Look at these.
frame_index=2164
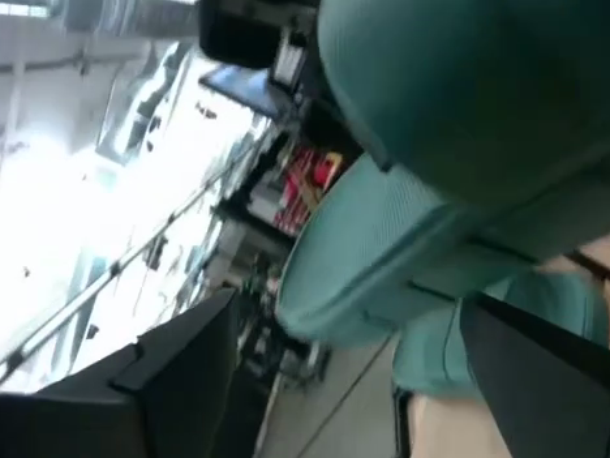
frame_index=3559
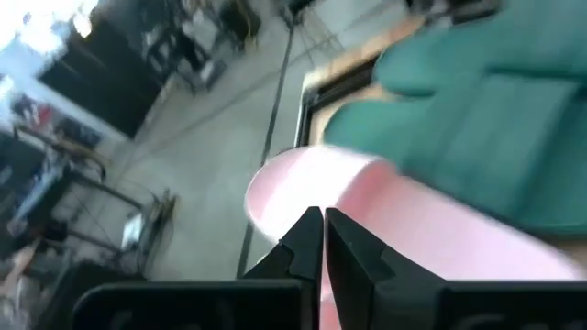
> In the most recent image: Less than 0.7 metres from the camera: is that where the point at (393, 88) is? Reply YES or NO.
YES.
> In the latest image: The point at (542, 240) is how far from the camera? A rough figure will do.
0.2 metres.
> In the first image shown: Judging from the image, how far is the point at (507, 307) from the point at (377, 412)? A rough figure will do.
3.1 metres.
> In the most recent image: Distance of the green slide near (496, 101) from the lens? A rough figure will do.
0.2 metres.
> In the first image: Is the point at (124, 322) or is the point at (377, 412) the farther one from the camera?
The point at (124, 322).
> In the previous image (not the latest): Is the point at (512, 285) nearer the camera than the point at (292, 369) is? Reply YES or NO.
YES.
